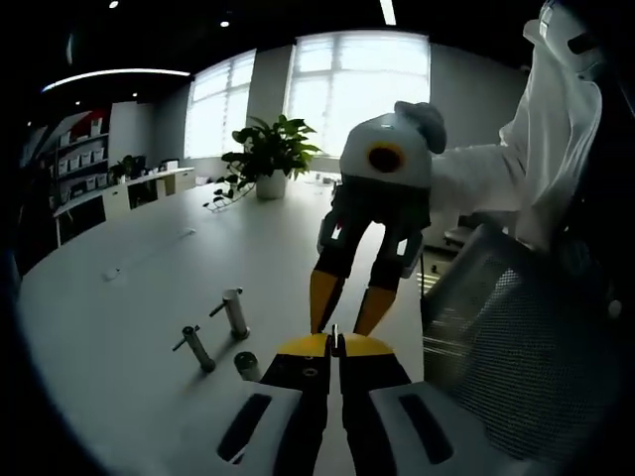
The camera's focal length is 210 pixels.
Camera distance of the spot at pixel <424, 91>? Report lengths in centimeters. 178.9
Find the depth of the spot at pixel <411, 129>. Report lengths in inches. 5.1
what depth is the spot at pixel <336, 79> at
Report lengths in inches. 79.7
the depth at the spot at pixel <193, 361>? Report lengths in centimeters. 17.7
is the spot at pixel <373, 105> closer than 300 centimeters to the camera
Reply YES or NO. YES
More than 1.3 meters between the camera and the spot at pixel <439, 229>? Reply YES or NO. YES
